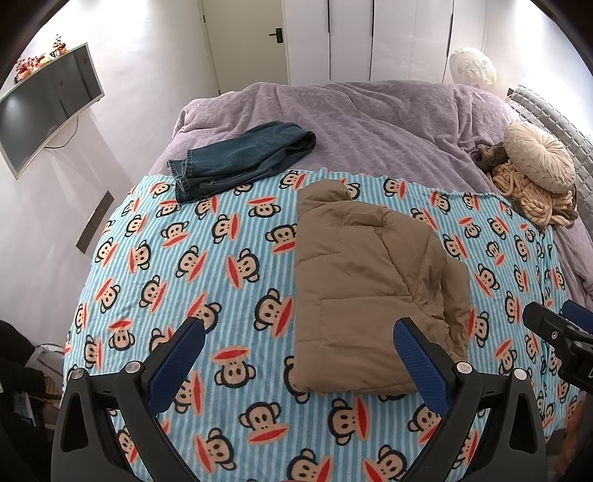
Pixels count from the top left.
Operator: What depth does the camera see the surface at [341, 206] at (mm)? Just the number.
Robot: 378
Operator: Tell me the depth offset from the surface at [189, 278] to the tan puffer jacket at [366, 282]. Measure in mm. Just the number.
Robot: -131
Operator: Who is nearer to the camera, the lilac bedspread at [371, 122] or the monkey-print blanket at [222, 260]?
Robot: monkey-print blanket
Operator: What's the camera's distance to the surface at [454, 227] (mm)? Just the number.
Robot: 510
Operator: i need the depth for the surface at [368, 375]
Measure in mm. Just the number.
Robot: 247
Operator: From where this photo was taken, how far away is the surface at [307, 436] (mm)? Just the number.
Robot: 277
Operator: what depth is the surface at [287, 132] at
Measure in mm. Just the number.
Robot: 665
